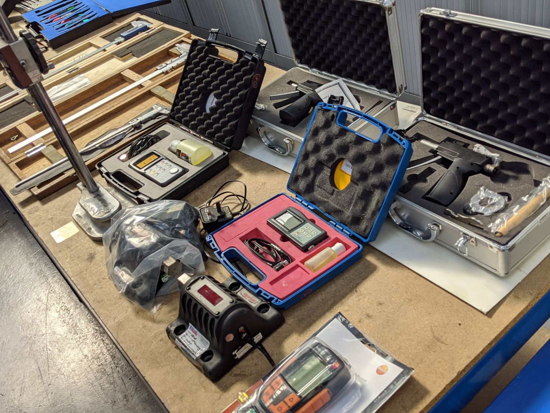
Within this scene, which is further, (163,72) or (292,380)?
(163,72)

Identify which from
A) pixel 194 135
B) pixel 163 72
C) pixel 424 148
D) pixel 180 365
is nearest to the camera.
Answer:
pixel 180 365

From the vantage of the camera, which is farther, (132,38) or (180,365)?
(132,38)

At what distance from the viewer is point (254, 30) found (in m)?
3.07

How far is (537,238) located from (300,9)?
1.01 m

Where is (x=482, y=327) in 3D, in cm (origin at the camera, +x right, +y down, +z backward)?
(42, 25, -109)

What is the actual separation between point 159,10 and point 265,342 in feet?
11.1

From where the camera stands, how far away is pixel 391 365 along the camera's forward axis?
3.41 ft

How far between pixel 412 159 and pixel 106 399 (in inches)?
62.7

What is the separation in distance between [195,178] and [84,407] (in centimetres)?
118

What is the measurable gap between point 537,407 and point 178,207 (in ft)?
3.10

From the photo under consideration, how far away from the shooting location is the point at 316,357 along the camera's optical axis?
1.04 metres

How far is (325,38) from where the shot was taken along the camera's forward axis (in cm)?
172

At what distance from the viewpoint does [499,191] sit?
1.28 m

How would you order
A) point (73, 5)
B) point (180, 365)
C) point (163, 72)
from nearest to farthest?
point (180, 365), point (163, 72), point (73, 5)

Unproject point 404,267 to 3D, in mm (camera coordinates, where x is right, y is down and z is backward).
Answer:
(304, 143, -1259)

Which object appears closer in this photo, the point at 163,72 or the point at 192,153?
the point at 192,153

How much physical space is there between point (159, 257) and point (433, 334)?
67cm

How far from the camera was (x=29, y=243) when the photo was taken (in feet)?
9.57

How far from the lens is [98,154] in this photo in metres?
1.82

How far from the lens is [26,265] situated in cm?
277

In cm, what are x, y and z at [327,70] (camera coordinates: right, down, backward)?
(18, -46, -181)

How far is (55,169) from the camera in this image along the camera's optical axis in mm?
1797
